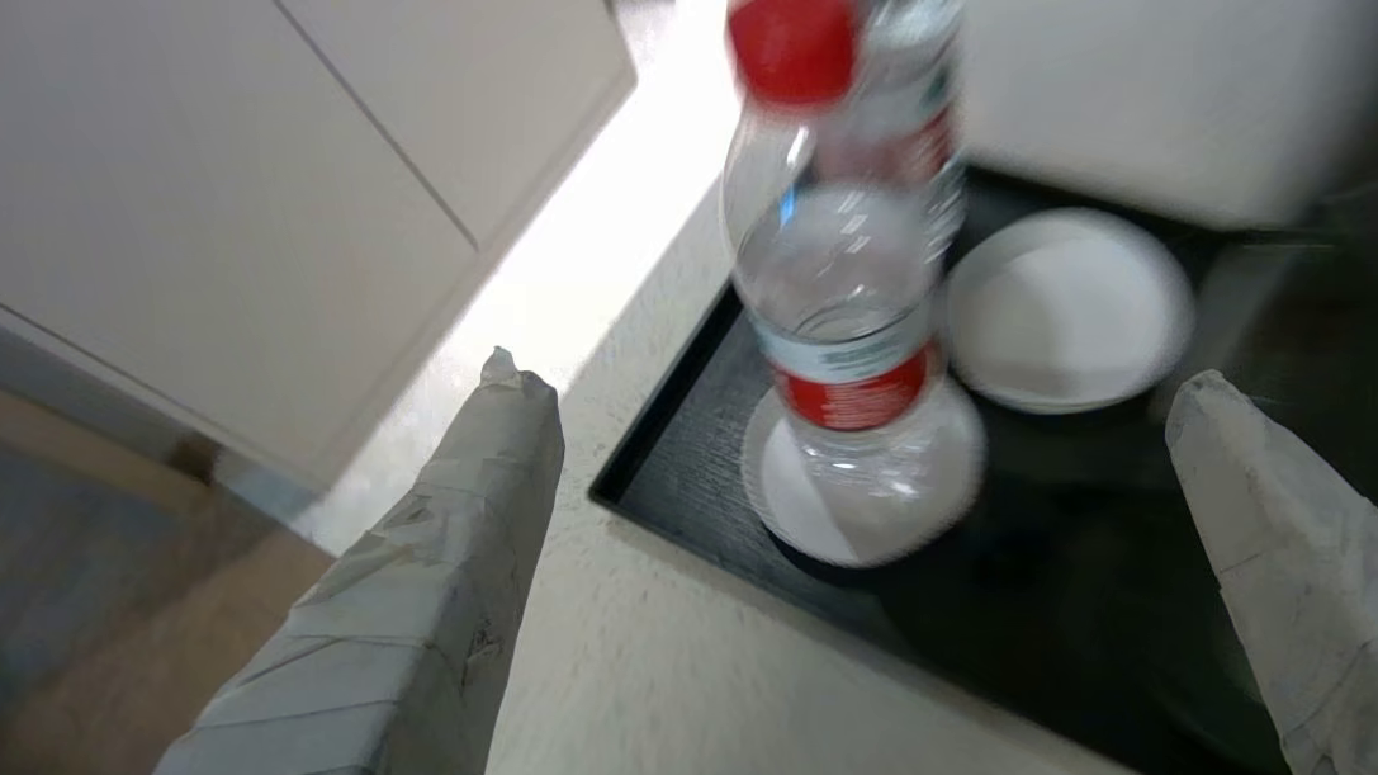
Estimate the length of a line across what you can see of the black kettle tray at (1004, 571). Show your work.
Physical span ≈ 12.0 cm
Endpoints: (952, 680), (1081, 415)
Span in pixels = √((1081 − 952)² + (680 − 415)²) = 295 px
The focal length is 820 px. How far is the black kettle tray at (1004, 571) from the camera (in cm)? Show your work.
Depth = focal length × physical span / span in pixels = 820 × 12.0 / 295 = 33.4 cm
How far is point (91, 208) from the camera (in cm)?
101.4
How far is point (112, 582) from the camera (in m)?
1.395
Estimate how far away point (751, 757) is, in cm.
30.5
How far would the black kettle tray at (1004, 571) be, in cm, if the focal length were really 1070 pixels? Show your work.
Depth = focal length × physical span / span in pixels = 1070 × 12.0 / 295 = 43.5 cm
